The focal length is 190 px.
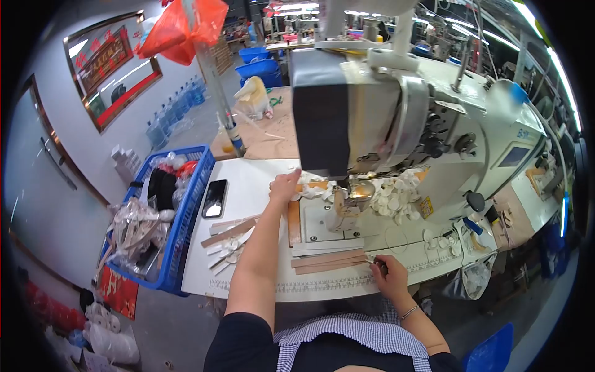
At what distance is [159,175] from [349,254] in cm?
72.8

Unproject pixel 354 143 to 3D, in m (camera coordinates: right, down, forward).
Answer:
(0.060, -0.046, 0.187)

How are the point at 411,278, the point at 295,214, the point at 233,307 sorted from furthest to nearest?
the point at 295,214 → the point at 411,278 → the point at 233,307

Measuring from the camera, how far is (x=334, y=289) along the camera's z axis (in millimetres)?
398

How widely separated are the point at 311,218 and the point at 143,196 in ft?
2.505

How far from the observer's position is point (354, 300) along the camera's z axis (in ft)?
1.782

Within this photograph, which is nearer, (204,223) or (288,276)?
(288,276)

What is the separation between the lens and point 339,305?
540 millimetres

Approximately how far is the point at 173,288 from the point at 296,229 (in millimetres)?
429

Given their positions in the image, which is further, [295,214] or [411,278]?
[295,214]

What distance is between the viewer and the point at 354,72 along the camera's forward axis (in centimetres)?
13.7

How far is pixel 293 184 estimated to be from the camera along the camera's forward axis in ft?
1.639

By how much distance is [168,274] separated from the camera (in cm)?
42.3

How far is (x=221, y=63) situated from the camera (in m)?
4.035

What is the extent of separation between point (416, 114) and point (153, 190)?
0.782 meters

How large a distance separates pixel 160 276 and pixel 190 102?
3.555 meters

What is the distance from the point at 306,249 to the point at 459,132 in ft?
1.377

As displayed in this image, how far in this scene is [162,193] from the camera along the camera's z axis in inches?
23.21

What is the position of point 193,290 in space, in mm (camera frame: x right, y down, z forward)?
(-285, 283, 415)

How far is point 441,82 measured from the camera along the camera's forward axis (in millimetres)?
134

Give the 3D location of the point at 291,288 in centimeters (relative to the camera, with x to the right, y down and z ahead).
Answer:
(-1.3, 24.2, 41.3)

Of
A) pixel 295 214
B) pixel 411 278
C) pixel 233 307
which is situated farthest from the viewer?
pixel 295 214
